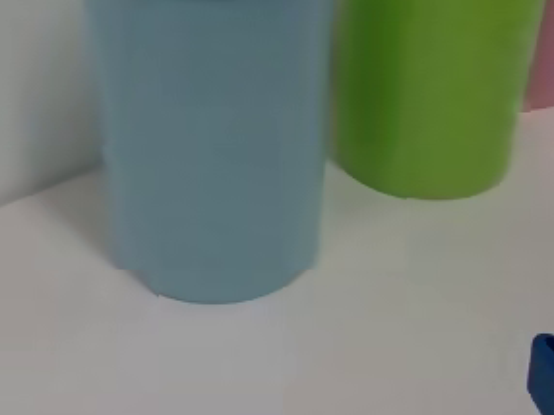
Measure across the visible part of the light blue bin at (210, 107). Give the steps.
Actual span ≈ 14.1 cm
Opposite edges: (101, 108), (328, 108)
Span in the image = 328 - 101 = 227 px
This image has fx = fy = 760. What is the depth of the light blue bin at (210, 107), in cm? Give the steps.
Depth = focal length × actual span / span in the image = 760 × 14.1 / 227 = 47.2 cm
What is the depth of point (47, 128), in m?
0.62
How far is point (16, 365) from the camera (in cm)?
46.7
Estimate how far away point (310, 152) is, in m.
0.49
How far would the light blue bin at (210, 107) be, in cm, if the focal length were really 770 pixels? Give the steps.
Depth = focal length × actual span / span in the image = 770 × 14.1 / 227 = 47.8 cm
